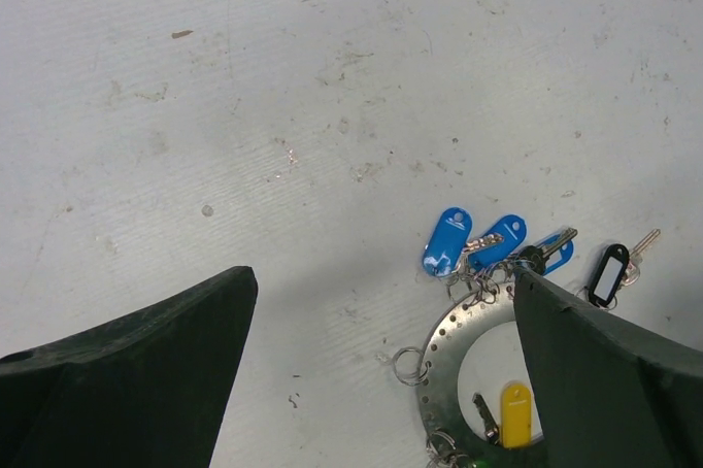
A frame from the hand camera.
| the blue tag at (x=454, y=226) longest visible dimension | 5 cm |
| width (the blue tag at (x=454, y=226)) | 2 cm |
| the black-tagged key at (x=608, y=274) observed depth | 32 cm |
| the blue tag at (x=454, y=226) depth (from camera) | 30 cm |
